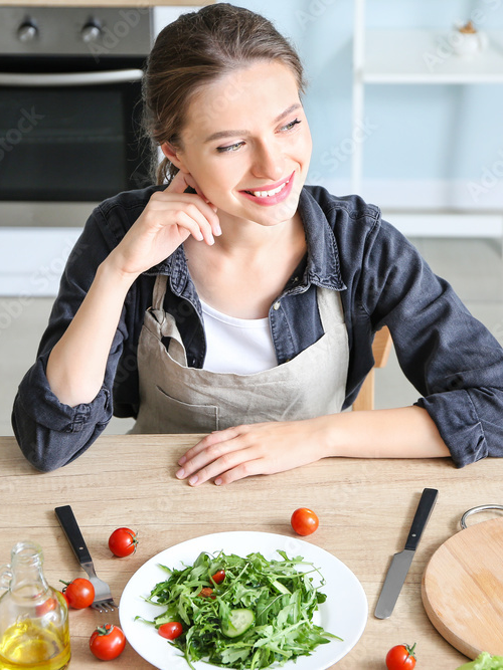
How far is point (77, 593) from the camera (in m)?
1.043
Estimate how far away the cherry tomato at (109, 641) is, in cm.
97.6
